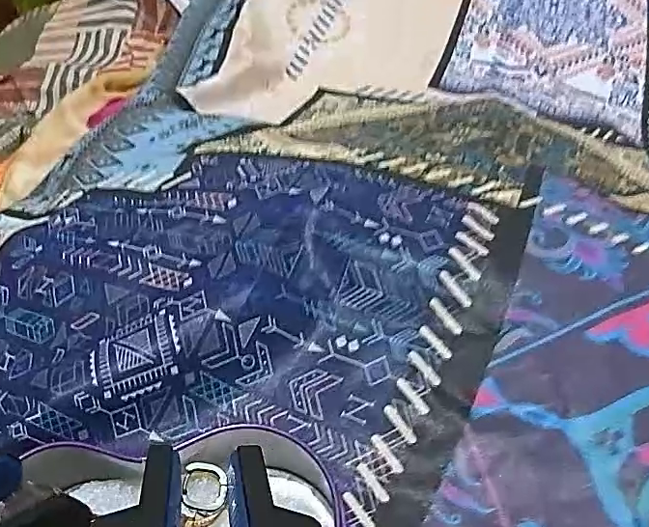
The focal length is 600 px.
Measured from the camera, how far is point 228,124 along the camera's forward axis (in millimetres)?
336

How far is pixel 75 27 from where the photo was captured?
88.0 cm

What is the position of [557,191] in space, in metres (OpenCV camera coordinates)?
(0.103, -0.032, 0.247)

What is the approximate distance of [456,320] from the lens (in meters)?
0.198

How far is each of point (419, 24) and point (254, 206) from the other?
329mm

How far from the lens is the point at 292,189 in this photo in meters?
0.233

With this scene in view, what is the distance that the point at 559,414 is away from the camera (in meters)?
0.174

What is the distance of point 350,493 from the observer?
172mm

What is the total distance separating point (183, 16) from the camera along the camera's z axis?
1.619 ft

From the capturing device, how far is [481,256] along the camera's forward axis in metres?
0.207

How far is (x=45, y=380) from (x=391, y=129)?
0.234 metres

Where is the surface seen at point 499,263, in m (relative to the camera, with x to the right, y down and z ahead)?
(0.062, -0.001, 0.205)

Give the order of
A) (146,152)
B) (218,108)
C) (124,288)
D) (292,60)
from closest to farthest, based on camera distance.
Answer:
(124,288), (146,152), (218,108), (292,60)

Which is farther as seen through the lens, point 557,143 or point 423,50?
point 423,50

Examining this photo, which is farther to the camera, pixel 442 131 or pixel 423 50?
pixel 423 50

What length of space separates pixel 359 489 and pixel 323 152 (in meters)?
0.146

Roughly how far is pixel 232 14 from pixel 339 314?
342 mm

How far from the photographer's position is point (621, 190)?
0.912 ft

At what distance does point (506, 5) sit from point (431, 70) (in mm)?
130

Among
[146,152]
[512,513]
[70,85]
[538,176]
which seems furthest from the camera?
[70,85]

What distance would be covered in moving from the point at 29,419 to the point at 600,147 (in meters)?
0.332

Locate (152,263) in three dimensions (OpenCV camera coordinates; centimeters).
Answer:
(-6.6, 0.0, 22.2)

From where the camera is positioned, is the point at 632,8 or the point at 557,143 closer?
the point at 557,143
